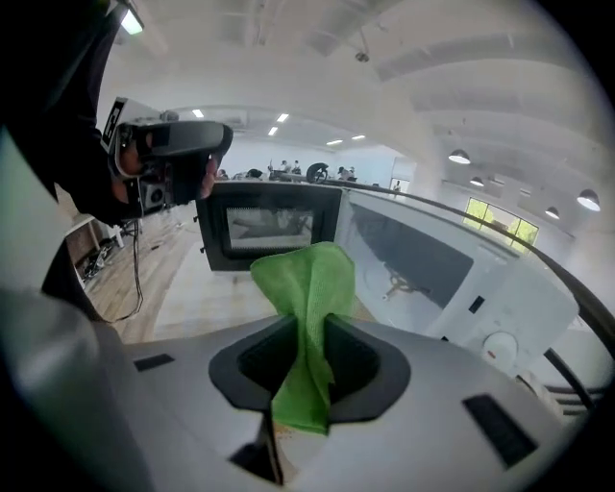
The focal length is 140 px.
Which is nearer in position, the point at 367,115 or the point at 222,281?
the point at 222,281

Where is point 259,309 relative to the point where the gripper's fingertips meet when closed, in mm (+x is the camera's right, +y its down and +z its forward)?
(-103, 92, 190)

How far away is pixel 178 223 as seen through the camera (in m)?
2.607

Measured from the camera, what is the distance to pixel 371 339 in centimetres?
6.4

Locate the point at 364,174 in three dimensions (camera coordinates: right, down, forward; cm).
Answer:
(166.7, -214.0, 403.3)

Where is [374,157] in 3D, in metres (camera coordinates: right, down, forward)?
(1.893, -2.578, 3.705)

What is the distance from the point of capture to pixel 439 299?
286 millimetres

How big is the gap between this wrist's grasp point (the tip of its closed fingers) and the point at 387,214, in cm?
21.6

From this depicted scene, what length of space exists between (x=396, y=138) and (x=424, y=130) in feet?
3.410

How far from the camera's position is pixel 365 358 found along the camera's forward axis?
6.1cm

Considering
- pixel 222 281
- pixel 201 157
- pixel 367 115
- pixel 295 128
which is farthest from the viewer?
pixel 295 128

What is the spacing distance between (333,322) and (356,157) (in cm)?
469.3

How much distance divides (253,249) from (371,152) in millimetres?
4662

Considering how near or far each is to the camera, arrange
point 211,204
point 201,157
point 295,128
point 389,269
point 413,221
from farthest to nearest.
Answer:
point 295,128
point 389,269
point 211,204
point 413,221
point 201,157

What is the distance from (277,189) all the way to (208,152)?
0.703ft

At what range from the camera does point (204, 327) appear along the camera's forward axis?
0.230 m

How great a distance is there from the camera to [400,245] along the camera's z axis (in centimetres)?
45.7

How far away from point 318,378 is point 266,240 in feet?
1.080

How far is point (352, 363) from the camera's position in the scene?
0.070 metres

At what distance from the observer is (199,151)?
9.1cm

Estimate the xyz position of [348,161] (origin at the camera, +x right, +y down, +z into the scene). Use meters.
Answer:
(1.123, -2.421, 3.854)

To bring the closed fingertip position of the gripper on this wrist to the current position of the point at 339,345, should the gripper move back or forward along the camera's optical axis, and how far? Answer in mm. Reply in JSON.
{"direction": "back", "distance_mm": 24}

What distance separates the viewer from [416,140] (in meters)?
2.754

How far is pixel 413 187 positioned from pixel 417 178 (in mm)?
312

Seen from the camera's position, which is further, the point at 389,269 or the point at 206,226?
the point at 389,269

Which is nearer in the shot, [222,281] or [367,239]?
[222,281]

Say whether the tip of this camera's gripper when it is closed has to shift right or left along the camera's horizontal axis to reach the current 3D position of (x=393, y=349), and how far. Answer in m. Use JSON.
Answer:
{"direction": "right", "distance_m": 0.046}
